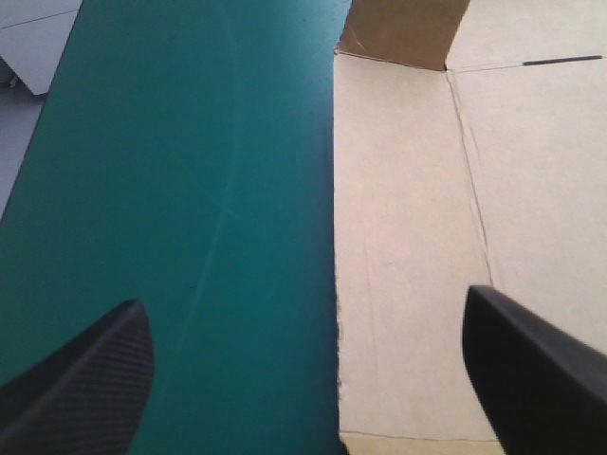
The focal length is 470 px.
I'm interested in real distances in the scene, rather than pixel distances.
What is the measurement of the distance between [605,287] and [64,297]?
361 mm

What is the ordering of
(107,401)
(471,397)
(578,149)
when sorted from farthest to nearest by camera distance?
(578,149), (471,397), (107,401)

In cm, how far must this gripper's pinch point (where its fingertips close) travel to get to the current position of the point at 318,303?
19.4

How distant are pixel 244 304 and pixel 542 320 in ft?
0.80

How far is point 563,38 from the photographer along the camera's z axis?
401 millimetres

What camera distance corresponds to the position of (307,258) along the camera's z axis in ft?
1.08

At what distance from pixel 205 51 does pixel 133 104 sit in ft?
0.29

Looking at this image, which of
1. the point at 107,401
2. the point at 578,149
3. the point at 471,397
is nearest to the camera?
the point at 107,401

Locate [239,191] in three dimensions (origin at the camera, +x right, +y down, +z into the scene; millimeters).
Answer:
(-48, -10, 370)

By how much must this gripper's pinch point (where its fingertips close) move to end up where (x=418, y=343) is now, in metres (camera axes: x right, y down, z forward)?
(0.069, 0.052, 0.162)

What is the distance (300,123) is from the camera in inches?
15.63

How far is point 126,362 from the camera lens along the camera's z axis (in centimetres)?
10.4

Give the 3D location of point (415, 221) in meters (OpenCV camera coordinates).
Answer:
(0.080, 0.012, 0.326)

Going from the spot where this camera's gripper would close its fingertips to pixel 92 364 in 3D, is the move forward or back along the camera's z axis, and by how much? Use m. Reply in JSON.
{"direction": "back", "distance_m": 0.030}

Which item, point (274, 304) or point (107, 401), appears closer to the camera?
point (107, 401)

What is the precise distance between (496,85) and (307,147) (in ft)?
0.53

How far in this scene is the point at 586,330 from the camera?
27.6cm

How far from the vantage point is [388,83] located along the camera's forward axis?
0.39 meters

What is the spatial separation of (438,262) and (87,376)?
0.26 meters

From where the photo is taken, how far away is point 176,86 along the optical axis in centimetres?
44.8

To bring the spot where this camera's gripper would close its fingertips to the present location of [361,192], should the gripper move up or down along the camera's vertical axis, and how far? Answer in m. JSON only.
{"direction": "up", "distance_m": 0.040}

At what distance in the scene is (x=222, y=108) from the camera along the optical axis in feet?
1.38

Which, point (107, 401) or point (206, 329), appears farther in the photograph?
point (206, 329)

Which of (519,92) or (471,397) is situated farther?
(519,92)

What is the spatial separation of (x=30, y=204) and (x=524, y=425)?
0.41 m

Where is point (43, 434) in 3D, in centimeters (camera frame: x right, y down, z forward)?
(-4.0, 3.6, 7.3)

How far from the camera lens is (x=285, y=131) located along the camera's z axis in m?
0.40
